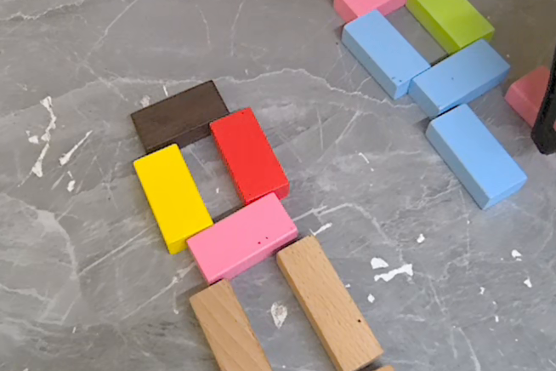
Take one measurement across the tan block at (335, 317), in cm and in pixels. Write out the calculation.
Real size ≈ 7.4 cm
Edge pixels: (291, 244), (364, 366)
Size in the image = √((364 − 291)² + (366 − 244)²) = 142 px
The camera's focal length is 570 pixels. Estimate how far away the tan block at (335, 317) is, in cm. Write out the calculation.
Distance = focal length × real size / size in the image = 570 × 7.4 / 142 = 29.7 cm
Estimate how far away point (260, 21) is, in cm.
42.2
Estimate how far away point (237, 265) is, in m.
0.326
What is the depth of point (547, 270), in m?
0.330
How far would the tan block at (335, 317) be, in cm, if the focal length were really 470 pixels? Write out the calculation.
Distance = focal length × real size / size in the image = 470 × 7.4 / 142 = 24.5 cm
